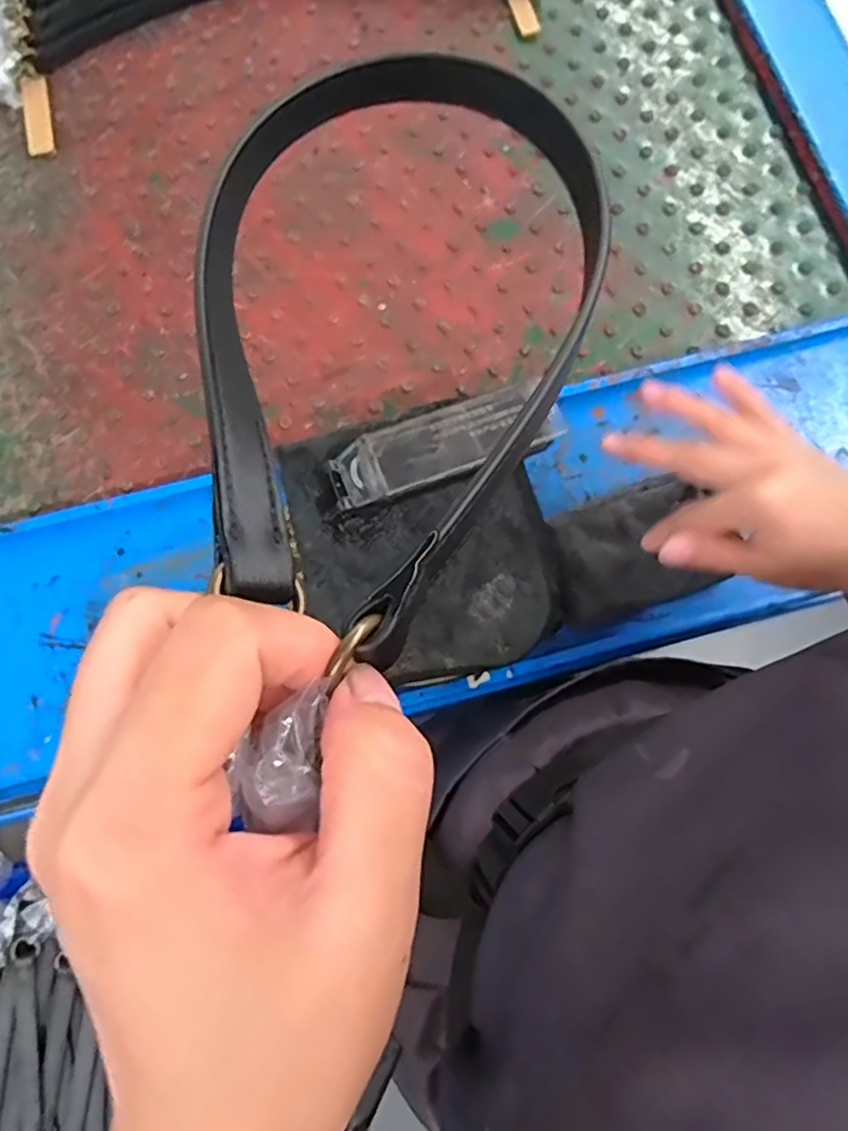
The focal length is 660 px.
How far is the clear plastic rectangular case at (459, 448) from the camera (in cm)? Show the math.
Edges: (333, 481), (551, 409)
Actual size ≈ 14.7 cm
Apparent size = √((551 − 333)² + (481 − 409)²) = 230 px
Distance = focal length × actual size / apparent size = 660 × 14.7 / 230 = 42.2 cm
